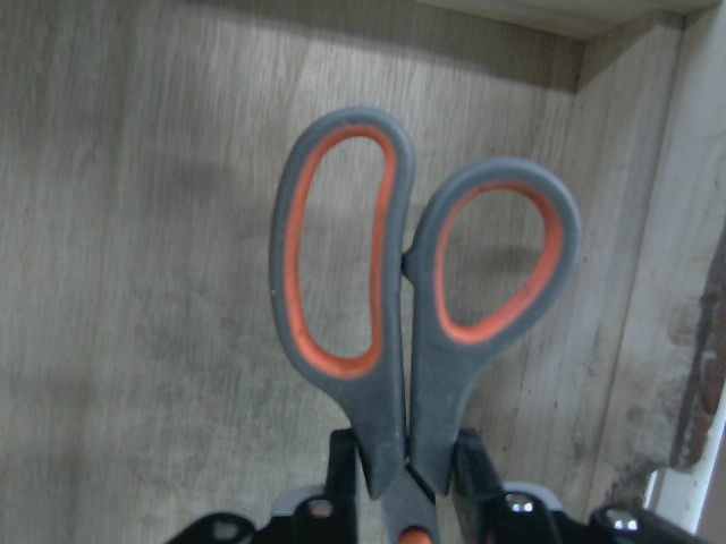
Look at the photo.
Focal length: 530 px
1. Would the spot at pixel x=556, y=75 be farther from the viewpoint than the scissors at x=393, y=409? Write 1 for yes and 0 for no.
1
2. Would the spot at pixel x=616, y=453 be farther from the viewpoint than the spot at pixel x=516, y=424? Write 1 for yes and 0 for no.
0
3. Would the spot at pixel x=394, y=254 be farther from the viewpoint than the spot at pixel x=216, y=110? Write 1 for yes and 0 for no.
0
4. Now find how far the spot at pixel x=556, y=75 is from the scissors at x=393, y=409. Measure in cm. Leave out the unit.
13.1
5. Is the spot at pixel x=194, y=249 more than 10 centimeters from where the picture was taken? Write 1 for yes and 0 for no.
1
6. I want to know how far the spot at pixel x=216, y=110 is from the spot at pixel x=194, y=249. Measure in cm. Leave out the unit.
4.6
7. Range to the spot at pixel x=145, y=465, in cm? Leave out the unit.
18.3
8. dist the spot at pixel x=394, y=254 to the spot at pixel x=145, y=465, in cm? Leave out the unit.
11.9
